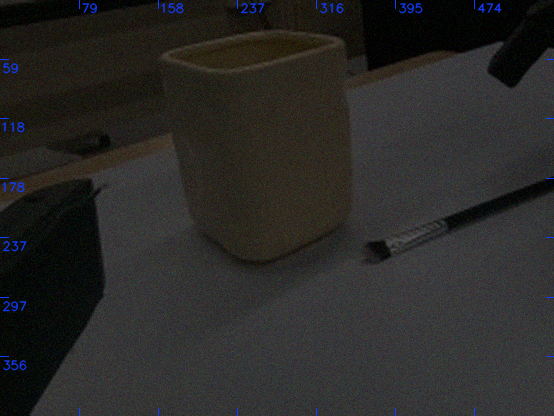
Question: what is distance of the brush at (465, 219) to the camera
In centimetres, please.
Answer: 28.8

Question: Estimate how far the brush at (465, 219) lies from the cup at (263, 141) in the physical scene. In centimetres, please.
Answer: 13.2

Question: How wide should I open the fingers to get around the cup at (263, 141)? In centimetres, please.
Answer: 9.7

